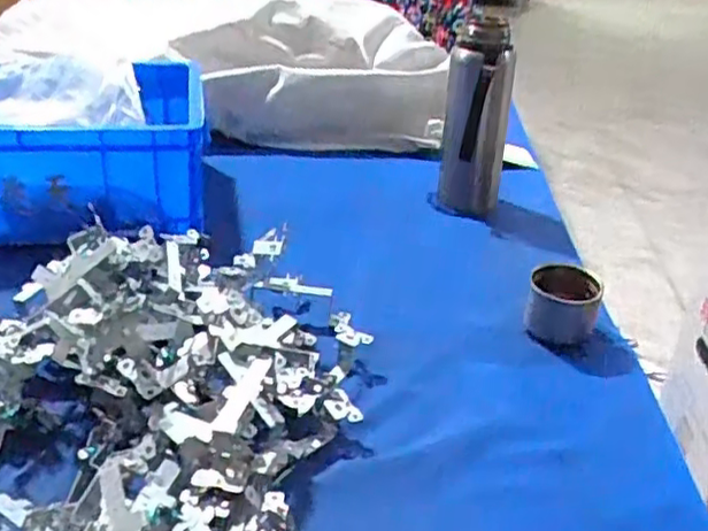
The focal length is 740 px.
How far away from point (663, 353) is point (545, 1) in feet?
4.67

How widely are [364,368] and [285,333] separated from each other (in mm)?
70

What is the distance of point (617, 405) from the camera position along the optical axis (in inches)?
23.41

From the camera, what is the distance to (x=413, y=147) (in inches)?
43.21

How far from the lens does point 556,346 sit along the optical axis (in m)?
0.65

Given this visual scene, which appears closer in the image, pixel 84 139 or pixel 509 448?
pixel 509 448

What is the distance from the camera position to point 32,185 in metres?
0.71

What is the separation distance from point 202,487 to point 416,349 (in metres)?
0.24

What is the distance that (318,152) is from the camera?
3.405 feet

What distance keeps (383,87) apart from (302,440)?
2.175 feet

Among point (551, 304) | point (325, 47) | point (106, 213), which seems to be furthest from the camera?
point (325, 47)

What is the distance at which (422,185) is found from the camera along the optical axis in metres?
1.14

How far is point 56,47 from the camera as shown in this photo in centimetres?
114.4

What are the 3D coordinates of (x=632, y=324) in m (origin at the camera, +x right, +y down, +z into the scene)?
(0.774, 0.164, 2.063)

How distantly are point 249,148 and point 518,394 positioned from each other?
1.890 feet

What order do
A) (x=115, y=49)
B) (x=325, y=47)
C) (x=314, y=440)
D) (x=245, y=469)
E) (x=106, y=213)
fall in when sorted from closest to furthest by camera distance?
(x=245, y=469)
(x=314, y=440)
(x=106, y=213)
(x=325, y=47)
(x=115, y=49)

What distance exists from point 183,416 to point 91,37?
862 mm

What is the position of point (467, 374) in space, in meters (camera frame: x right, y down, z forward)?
(0.093, 0.089, 0.612)

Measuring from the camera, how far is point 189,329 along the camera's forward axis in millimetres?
579

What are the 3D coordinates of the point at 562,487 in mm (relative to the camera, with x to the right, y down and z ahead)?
(144, 154, 514)

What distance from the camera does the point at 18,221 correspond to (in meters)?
0.72

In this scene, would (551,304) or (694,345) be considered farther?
(694,345)

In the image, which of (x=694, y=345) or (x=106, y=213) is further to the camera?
(x=694, y=345)
